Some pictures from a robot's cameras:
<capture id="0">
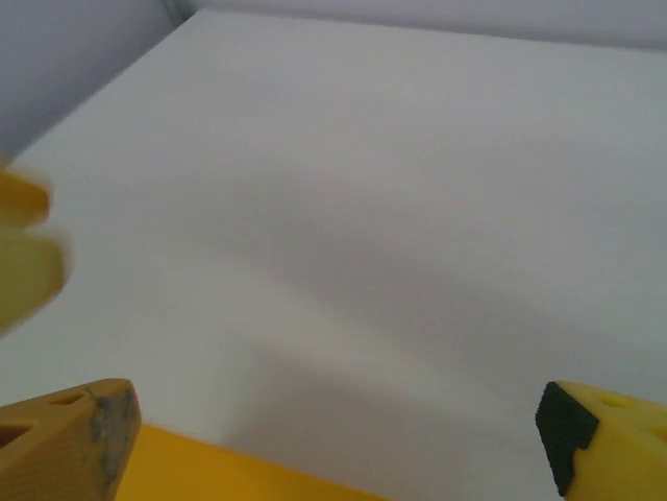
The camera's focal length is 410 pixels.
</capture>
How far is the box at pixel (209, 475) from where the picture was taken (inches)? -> 10.2
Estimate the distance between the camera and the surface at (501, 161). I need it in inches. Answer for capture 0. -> 13.9
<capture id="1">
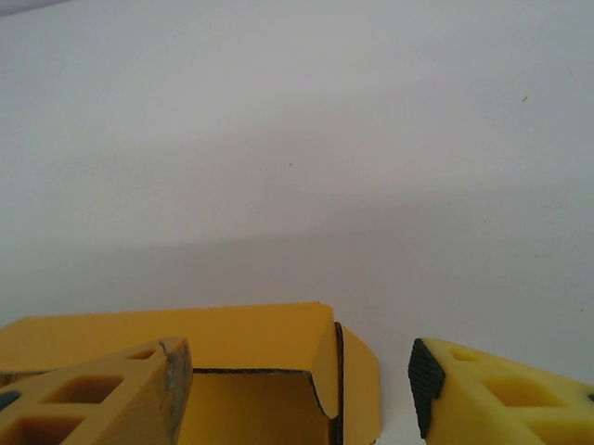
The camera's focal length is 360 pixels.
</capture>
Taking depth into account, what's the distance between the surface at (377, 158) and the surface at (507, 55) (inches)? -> 5.2
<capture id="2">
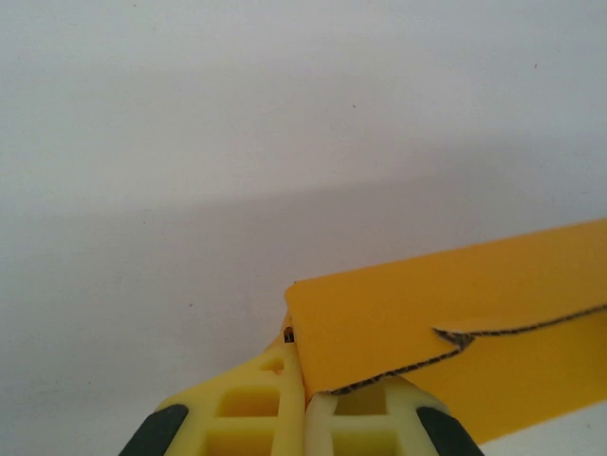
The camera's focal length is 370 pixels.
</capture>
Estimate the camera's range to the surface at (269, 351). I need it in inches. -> 3.4
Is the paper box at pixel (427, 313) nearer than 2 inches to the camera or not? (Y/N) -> N
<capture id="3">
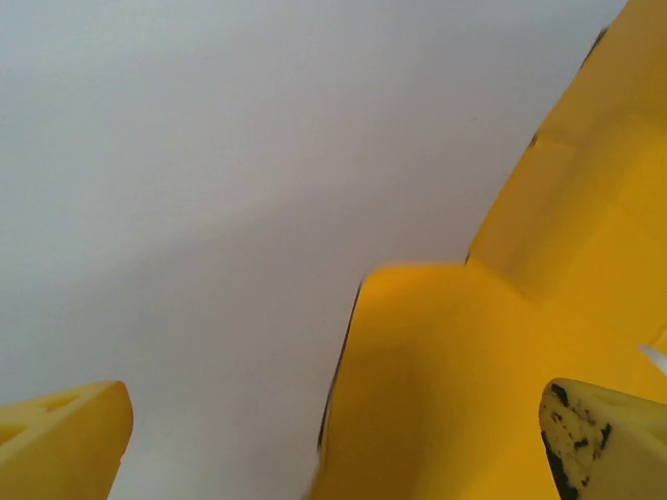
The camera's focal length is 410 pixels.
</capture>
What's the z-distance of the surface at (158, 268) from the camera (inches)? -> 8.1
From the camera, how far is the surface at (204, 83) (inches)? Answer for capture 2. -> 9.3
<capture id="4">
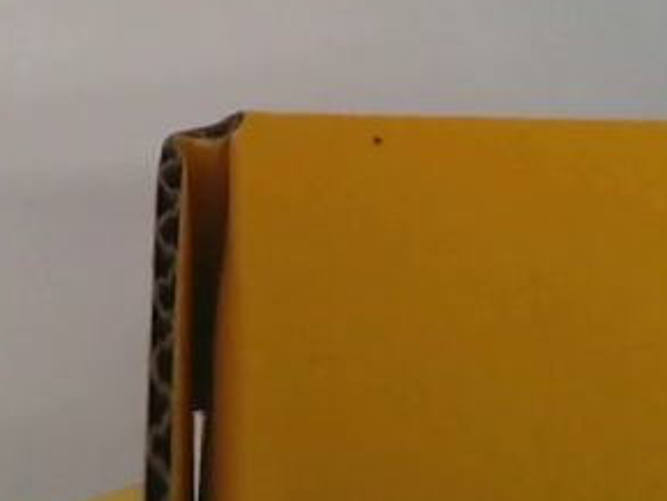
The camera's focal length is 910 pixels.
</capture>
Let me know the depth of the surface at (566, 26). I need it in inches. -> 11.2
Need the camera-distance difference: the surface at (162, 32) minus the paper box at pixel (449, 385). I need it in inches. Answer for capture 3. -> 2.0
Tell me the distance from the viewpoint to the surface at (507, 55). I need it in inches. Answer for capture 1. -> 10.9
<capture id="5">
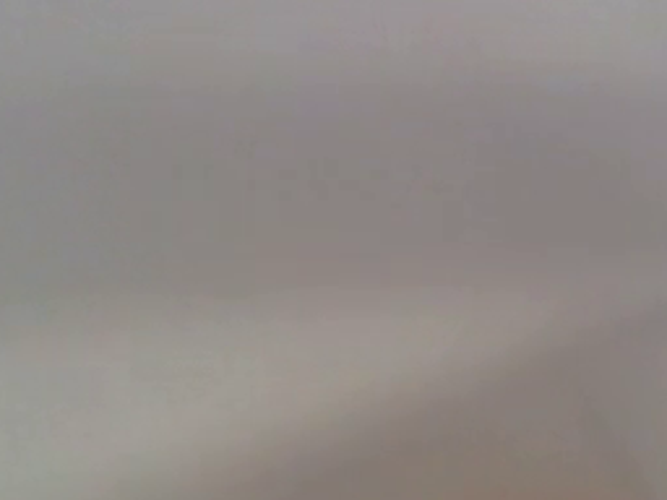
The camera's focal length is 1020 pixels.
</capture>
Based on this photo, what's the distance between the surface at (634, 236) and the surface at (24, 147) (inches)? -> 7.4
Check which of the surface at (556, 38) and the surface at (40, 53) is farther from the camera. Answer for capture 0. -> surface at (40, 53)
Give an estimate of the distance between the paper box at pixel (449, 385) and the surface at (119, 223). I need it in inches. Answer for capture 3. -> 7.4
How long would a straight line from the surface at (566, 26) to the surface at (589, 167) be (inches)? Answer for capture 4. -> 8.6
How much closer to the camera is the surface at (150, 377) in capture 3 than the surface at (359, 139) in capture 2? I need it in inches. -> 2.1
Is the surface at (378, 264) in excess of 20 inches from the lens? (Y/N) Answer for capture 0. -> N
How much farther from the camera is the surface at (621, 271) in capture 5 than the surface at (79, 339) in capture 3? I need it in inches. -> 5.2
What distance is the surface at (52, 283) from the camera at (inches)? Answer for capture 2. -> 7.1
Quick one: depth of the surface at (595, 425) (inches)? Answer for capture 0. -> 2.9
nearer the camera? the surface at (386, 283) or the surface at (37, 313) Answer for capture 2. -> surface at (386, 283)
